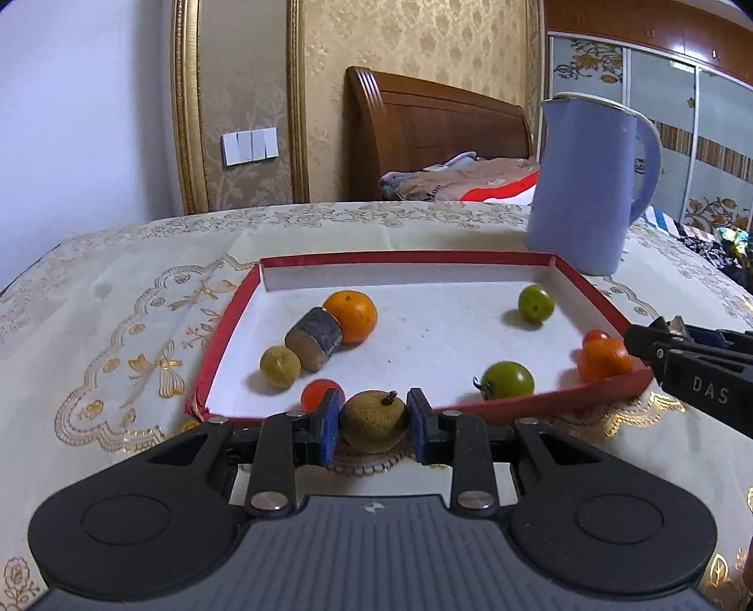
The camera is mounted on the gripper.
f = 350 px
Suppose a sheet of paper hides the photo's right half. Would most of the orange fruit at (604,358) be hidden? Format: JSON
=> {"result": "yes"}
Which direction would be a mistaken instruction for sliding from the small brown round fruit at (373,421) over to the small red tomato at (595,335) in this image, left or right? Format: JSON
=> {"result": "left"}
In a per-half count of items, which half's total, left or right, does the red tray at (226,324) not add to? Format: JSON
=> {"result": "right"}
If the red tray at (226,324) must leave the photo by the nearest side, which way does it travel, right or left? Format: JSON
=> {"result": "left"}
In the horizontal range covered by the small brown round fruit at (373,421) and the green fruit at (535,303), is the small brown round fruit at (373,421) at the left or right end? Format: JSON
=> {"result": "left"}
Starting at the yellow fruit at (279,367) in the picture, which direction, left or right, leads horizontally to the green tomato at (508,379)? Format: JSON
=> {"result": "right"}
